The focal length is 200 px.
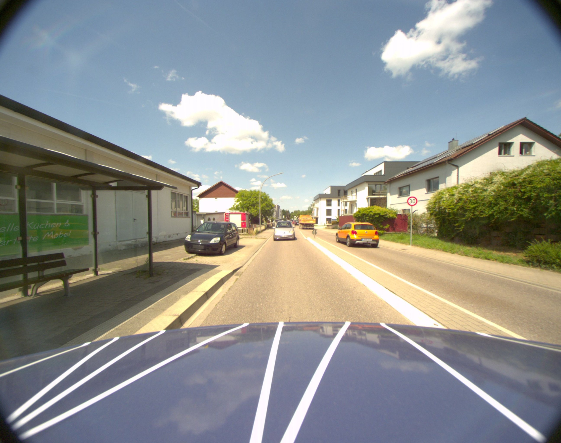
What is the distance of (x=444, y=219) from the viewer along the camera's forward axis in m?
10.7

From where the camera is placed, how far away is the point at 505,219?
23.9ft

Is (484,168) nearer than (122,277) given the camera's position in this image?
No

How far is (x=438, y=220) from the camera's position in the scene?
38.0 ft

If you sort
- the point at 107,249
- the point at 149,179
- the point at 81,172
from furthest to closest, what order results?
1. the point at 149,179
2. the point at 107,249
3. the point at 81,172

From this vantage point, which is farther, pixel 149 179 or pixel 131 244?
pixel 149 179

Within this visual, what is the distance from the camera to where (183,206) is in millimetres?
16203

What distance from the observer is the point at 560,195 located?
579cm

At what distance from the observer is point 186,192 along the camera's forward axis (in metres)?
16.5

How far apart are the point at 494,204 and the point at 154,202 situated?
16821mm

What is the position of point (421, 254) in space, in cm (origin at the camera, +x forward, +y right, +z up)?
(974, 693, -151)

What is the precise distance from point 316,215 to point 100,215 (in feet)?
226

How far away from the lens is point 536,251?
6.15 metres

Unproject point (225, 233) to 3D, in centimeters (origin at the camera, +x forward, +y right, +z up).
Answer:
(921, -264, -48)

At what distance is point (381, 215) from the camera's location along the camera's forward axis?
16253mm

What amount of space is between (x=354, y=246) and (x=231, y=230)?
6472 millimetres

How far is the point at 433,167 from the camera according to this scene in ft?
67.7

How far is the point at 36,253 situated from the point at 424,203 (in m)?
29.0

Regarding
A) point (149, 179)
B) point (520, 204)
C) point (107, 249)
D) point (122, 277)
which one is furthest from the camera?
point (149, 179)

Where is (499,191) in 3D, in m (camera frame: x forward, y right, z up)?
(7.25, 8.01, 1.17)

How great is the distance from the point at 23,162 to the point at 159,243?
11.8 meters

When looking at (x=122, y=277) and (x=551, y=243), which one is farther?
(x=551, y=243)

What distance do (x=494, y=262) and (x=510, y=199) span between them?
235cm
